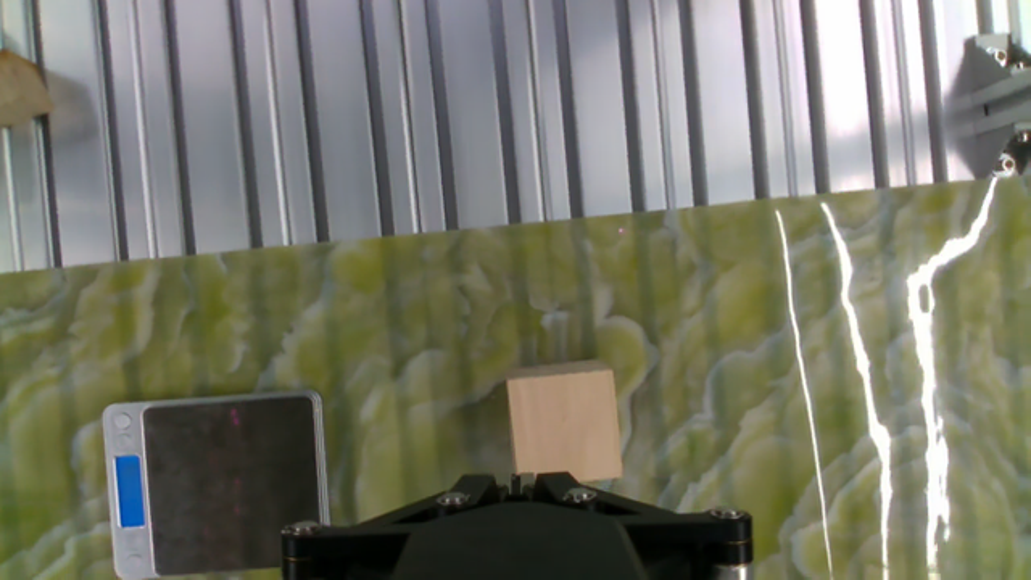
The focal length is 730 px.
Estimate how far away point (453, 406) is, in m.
0.456
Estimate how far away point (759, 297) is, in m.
0.468
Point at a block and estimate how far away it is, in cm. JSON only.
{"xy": [563, 422], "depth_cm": 40.2}
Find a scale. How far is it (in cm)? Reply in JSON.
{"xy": [213, 480], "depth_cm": 43.3}
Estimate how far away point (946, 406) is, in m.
0.477
